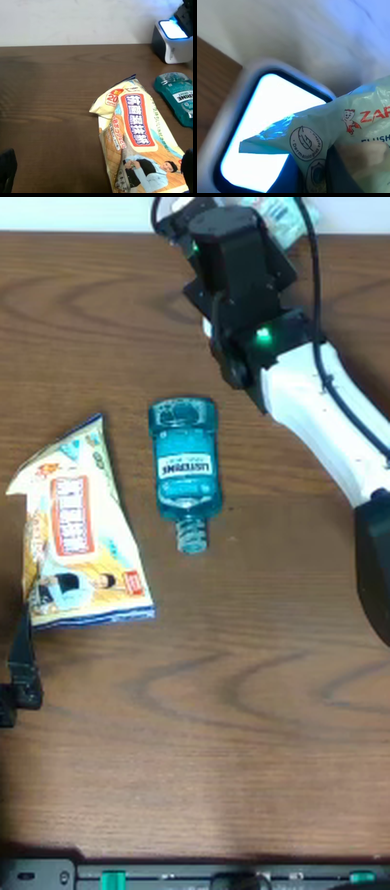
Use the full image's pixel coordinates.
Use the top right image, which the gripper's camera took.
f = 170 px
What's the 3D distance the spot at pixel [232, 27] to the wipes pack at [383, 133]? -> ~15.6 centimetres
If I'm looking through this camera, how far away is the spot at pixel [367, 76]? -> ~15.8 centimetres
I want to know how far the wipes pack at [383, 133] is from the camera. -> ~9.3 centimetres
